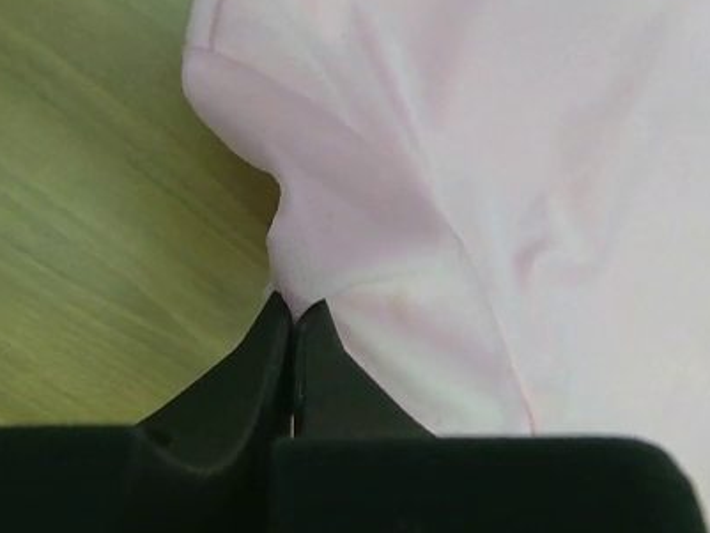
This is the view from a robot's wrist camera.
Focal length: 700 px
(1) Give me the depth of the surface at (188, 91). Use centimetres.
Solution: 23.0 cm
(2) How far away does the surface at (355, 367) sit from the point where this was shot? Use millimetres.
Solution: 101 mm
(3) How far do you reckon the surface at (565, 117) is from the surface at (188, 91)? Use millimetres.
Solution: 144 mm
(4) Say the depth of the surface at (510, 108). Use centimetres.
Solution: 26.4 cm
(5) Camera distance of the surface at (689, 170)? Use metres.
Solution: 0.290 m
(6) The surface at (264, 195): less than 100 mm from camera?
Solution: Nope
